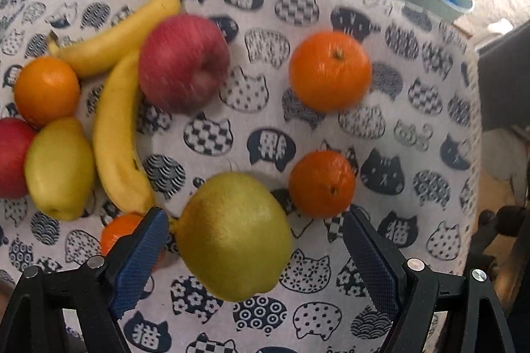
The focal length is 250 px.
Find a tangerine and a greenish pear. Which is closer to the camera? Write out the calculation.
Tangerine: pixel (321, 184), depth ≈ 15.4 cm
Greenish pear: pixel (233, 236), depth ≈ 12.5 cm
Comparison: 12.5 < 15.4
Closer to the camera: greenish pear
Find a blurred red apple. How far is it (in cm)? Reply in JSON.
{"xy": [183, 64], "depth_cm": 14.7}
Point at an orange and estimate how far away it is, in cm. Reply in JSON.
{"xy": [329, 70], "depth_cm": 16.0}
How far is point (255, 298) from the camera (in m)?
0.171
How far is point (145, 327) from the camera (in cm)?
14.6
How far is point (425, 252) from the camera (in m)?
0.168
